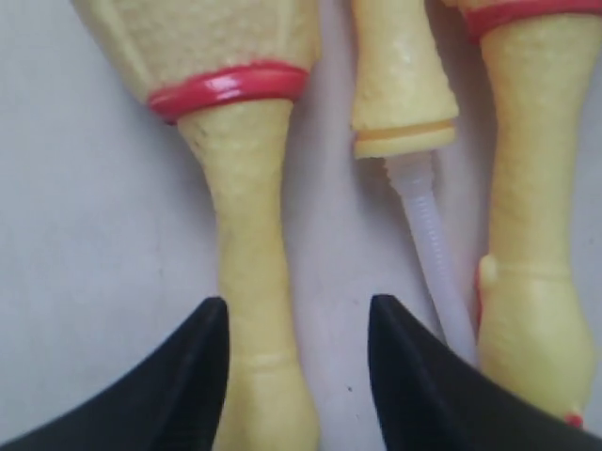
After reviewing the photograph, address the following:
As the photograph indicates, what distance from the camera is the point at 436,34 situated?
7.54 inches

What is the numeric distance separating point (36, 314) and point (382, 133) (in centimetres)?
15.0

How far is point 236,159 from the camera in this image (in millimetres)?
141

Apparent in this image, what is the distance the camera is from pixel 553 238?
6.20 inches

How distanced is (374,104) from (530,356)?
0.098 meters

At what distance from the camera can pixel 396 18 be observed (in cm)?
15.8

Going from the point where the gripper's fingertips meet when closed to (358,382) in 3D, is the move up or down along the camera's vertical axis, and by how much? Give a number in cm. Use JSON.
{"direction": "down", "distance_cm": 4.3}

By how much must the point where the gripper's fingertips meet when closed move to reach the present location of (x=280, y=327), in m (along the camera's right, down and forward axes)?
(-0.006, 0.008, 0.033)

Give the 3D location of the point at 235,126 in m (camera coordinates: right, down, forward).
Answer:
(-0.019, -0.024, 0.138)

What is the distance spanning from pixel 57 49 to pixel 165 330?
117 millimetres

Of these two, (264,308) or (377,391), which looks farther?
(264,308)

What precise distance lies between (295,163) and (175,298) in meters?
0.073

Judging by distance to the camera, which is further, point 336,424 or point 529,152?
point 336,424

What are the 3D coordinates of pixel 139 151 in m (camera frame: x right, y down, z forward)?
(-0.063, -0.022, 0.184)

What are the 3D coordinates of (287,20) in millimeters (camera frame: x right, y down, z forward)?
(-4, -57, 141)

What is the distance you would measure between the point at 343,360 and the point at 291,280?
4.1 cm

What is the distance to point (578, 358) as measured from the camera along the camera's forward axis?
0.149 m

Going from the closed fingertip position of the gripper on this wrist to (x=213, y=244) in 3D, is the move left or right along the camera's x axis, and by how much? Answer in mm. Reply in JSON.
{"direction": "left", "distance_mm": 34}

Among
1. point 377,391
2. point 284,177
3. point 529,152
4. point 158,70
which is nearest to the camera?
point 377,391

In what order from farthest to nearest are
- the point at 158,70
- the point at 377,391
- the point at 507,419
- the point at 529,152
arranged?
the point at 529,152, the point at 158,70, the point at 377,391, the point at 507,419

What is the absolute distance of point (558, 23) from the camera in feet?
0.482

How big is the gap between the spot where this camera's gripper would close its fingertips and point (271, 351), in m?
0.034

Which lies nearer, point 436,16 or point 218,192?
point 218,192

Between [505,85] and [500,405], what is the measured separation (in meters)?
0.123

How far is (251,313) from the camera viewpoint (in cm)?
14.9

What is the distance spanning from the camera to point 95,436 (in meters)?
0.062

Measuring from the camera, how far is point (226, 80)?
134 millimetres
